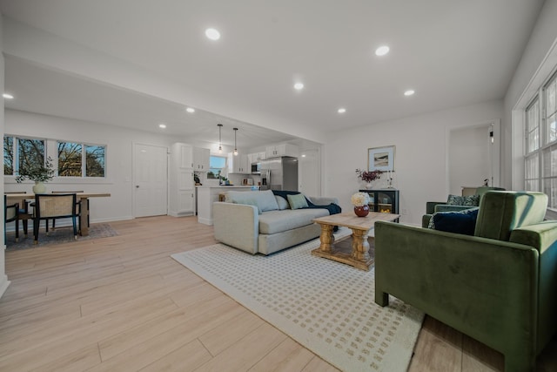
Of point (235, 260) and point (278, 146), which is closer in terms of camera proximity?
point (235, 260)

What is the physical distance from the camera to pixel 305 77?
2992mm

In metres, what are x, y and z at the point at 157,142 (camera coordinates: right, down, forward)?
(-3.50, -1.25, 6.07)

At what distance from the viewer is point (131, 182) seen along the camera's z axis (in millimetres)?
5629

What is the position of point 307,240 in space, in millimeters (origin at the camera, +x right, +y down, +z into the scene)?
(448, 830, 3242)

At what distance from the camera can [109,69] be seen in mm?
2504

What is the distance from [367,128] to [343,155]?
90 centimetres

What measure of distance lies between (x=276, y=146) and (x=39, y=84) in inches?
194

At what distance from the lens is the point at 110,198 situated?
5.28m

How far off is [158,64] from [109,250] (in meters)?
2.61

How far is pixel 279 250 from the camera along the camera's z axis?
113 inches

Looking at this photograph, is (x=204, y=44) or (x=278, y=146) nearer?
(x=204, y=44)

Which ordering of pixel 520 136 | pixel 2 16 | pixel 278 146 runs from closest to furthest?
1. pixel 2 16
2. pixel 520 136
3. pixel 278 146

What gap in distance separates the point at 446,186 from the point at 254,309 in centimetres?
457

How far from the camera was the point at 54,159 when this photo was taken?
4660 mm

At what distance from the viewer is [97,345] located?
1.24 m

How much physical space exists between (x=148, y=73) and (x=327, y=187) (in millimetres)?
4811

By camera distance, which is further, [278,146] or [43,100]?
[278,146]

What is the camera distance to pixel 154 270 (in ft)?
7.53

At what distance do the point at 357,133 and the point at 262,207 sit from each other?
3.53 meters

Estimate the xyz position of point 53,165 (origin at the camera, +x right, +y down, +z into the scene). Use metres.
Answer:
(-4.94, -0.44, 4.63)

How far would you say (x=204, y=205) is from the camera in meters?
5.09

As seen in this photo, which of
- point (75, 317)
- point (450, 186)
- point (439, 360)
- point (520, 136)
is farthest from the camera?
point (450, 186)
